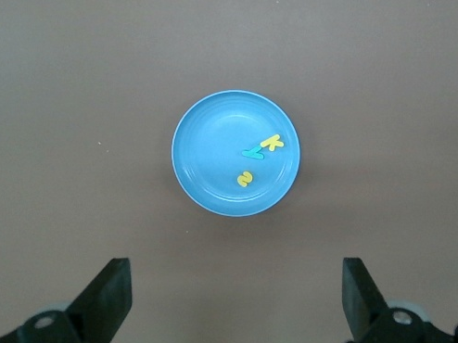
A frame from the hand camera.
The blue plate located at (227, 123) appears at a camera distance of 0.566 metres.
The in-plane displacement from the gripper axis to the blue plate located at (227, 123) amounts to 0.042 metres to the left and 0.037 metres up.
